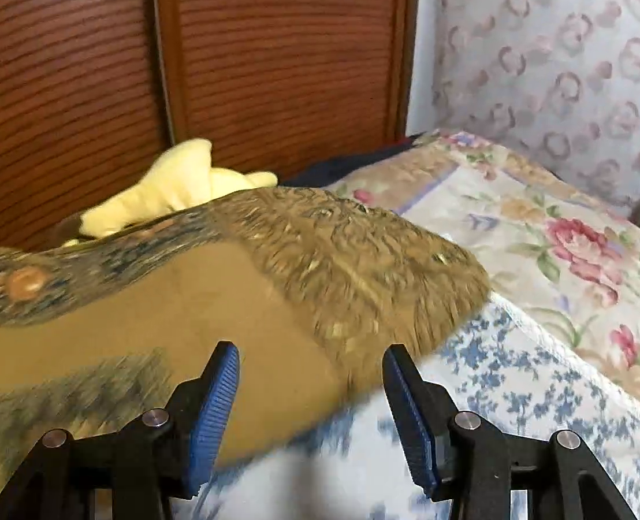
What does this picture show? A two-fingered gripper reaches toward a gold-brown pillow on a bed with floral bedding, with a pale yellow soft item behind it and ridged wooden panels in the background.
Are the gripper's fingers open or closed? The gripper is open.
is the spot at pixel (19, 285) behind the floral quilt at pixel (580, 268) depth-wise No.
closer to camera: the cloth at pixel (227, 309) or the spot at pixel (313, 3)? The cloth at pixel (227, 309).
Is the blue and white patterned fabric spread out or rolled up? It is spread out.
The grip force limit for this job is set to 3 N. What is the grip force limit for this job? The grip force limit is 3 N.
